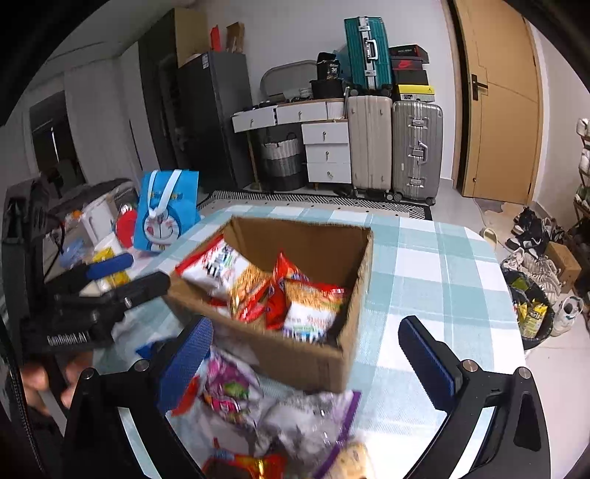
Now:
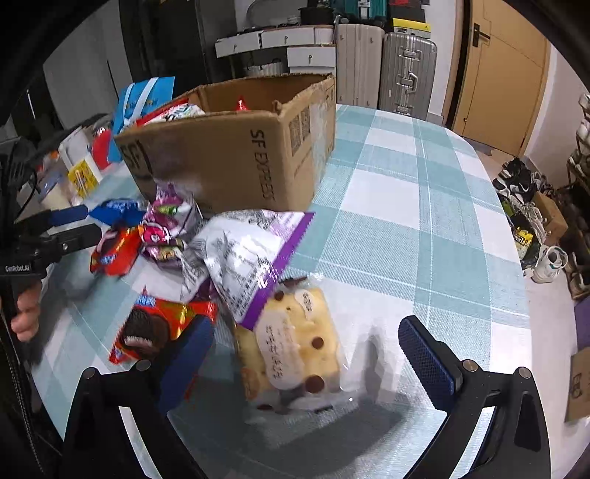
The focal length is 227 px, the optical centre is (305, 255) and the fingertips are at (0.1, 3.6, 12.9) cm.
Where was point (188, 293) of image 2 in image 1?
[262, 450]
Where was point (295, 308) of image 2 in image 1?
[347, 460]
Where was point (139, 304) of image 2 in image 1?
[220, 458]
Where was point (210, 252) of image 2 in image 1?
[284, 434]
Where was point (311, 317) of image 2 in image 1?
[358, 465]
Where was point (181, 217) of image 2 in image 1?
[251, 400]
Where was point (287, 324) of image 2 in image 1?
[342, 471]
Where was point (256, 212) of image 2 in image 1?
[317, 400]
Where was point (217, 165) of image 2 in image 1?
[279, 362]
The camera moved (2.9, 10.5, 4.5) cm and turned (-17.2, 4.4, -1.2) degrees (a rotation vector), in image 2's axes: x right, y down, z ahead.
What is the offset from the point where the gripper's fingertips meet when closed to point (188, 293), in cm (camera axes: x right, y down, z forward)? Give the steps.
In image 1: (262, 450)
Lens distortion: large, but it has little effect on this depth
Corrected for the turn = (262, 450) rotated by (17.2, -4.4, 1.2) degrees = (250, 355)
Parallax in x = 250 - 188 = 62 px
Pixels from centre = 250 - 305 = -55 px
Depth = (focal length * move right - pixels from centre * move ahead) / parallax = (227 * 2.9 - (-55) * 4.5) / 62 = (658.3 - (-247.5)) / 62 = 905.8 / 62 = 14.6 cm
Right of the camera ~ -8.4 cm
Down from the camera ~ 2.7 cm
From the fingertips = (right, down, depth) - fingertips = (-8.4, 2.7, 14.6) - (0.1, 3.6, 12.9) = (-8.5, -0.9, 1.7) cm
Between the fingers? no
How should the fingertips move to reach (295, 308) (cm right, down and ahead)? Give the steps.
In image 1: (347, 460)
Lens distortion: too large to triangulate
Estimated depth ~ 15.1 cm
Right of the camera = (x - centre x) * depth / focal length = (295 - 305) * 15.1 / 227 = -0.7 cm
Down from the camera = (y - centre y) * depth / focal length = (308 - 255) * 15.1 / 227 = 3.5 cm
From the fingertips = (right, down, depth) - fingertips = (-0.7, 3.5, 15.1) - (0.1, 3.6, 12.9) = (-0.8, -0.1, 2.2) cm
Between the fingers? no
